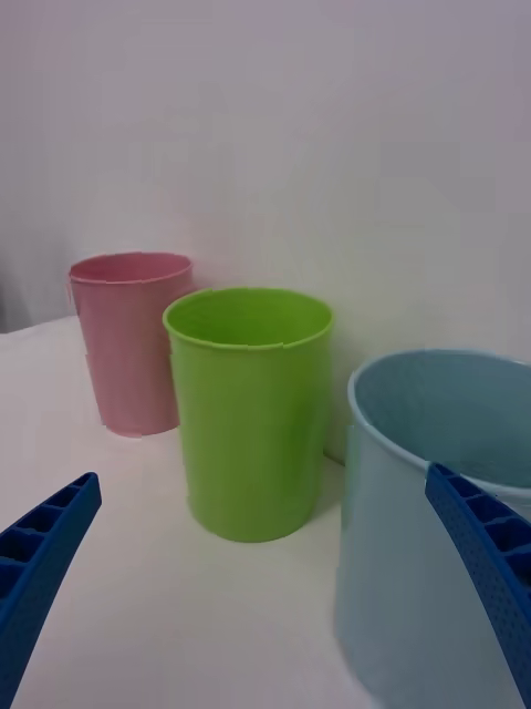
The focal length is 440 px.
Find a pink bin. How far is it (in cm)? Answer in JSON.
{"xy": [128, 343], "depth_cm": 54.7}
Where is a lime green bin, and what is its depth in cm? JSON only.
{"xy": [251, 409], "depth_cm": 36.7}
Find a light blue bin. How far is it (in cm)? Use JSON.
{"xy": [397, 555], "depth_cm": 24.6}
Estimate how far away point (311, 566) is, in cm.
41.6
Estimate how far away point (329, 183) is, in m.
0.434
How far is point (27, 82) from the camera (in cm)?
84.3
